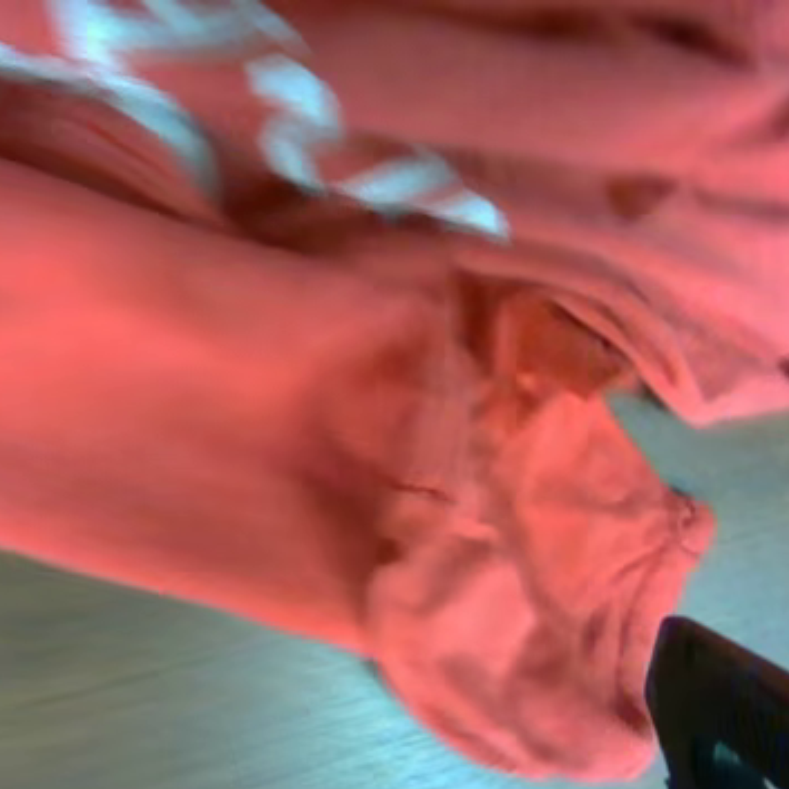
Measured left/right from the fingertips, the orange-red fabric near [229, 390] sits 1.9 cm to the left.
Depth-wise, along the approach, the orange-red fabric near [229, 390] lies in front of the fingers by 10.3 cm.
